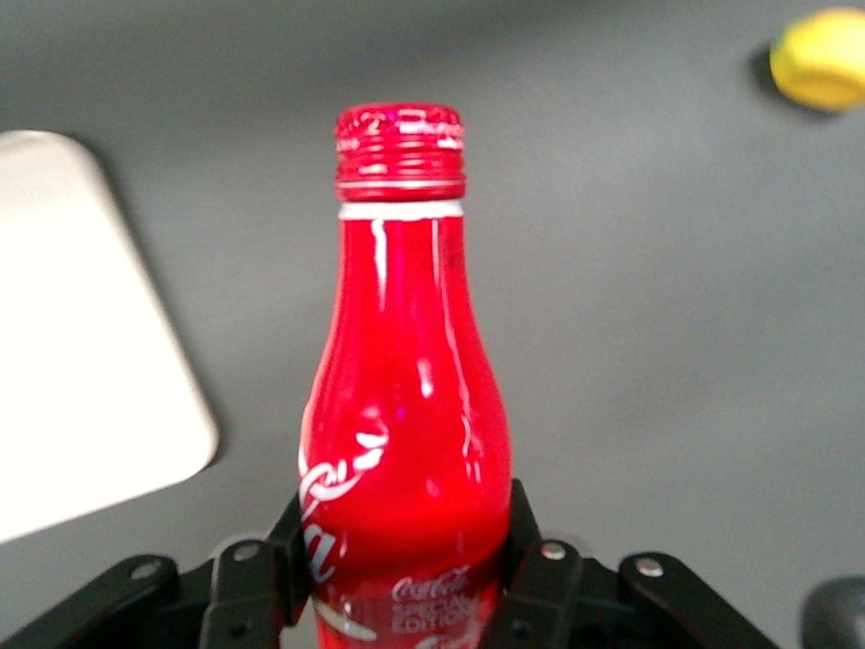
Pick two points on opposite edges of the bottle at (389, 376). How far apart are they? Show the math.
Actual span: about 3.9 cm
Edges: (315, 376), (492, 376)
Apparent span = 492 - 315 = 177 px
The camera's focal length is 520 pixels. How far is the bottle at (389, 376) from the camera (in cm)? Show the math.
Depth = focal length * actual span / apparent span = 520 * 3.9 / 177 = 11.5 cm
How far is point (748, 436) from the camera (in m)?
0.429
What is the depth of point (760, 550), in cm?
44.9
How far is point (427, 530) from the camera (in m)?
0.106
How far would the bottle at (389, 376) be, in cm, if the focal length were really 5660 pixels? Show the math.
Depth = focal length * actual span / apparent span = 5660 * 3.9 / 177 = 124.7 cm
